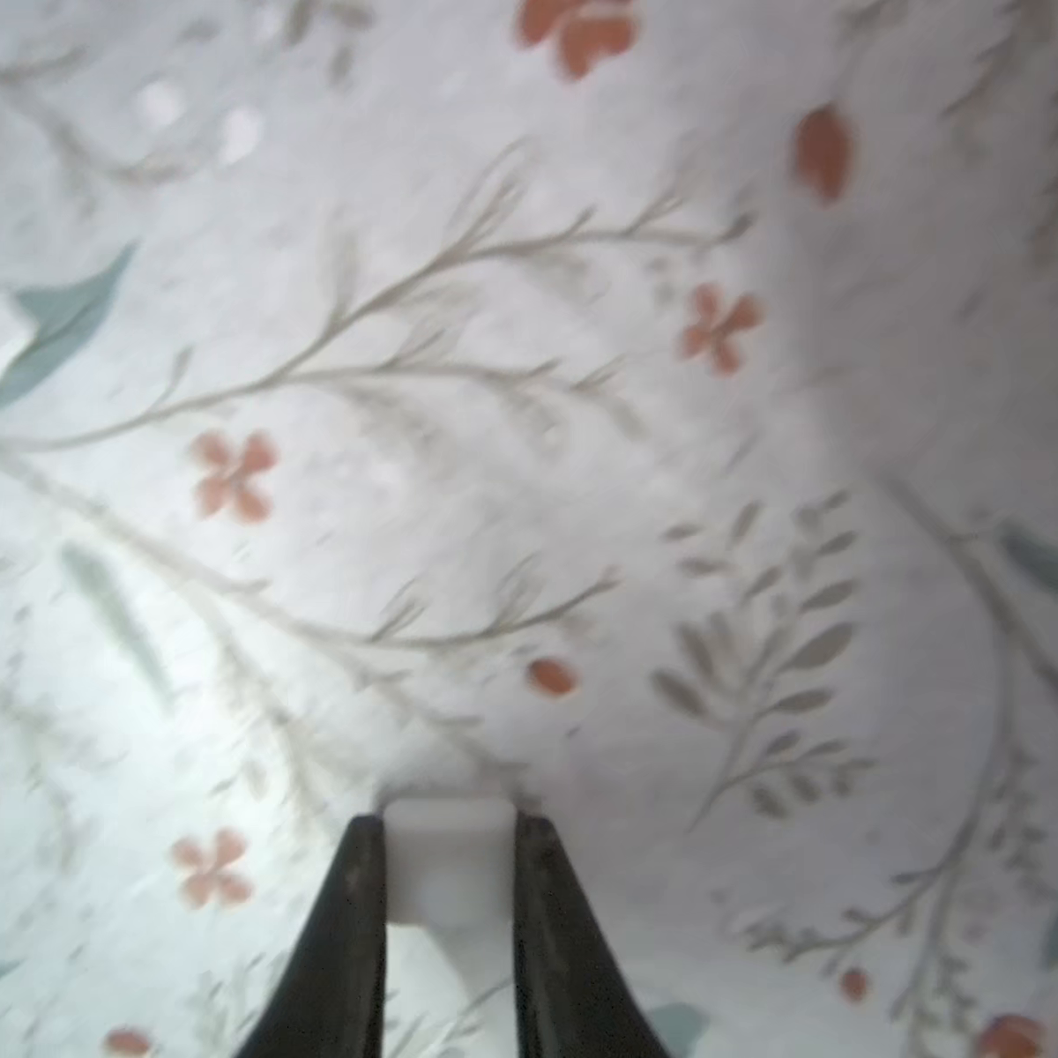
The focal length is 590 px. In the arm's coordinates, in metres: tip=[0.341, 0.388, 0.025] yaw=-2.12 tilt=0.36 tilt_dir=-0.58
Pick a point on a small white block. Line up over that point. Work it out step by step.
Small white block: pixel (444, 853)
Where the gripper would land: (453, 855)
Offset right in the picture ≈ -0.002 m
Offset up in the picture ≈ 0.001 m
Picture right, in the arm's axes = (cos(yaw), sin(yaw)) = (cos(-2.12), sin(-2.12)) = (-0.522, -0.853)
Picture up, in the arm's axes = (-sin(yaw), cos(yaw)) = (0.853, -0.522)
Move = offset right × picture right + offset up × picture up = -0.002 × (-0.522, -0.853) + 0.001 × (0.853, -0.522) = (0.002, 0.001) m
New position = tip + move = (0.341, 0.388) + (0.002, 0.001) = (0.343, 0.389) m
Distance to move = √(0.002² + 0.001²) = 0.002 m
Lined up already (within 0.02 m)? 0.002 < 0.02, so yes
